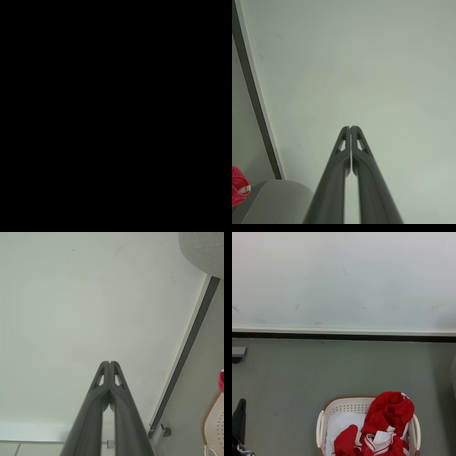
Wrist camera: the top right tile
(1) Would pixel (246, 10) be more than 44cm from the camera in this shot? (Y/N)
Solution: Y
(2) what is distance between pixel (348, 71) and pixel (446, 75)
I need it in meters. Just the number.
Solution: 0.424
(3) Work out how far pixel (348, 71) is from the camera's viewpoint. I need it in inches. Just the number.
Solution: 26.4
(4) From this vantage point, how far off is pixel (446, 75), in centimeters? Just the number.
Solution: 64.7
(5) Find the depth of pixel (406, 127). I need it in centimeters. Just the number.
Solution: 77.1
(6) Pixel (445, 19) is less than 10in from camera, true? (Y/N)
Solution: N
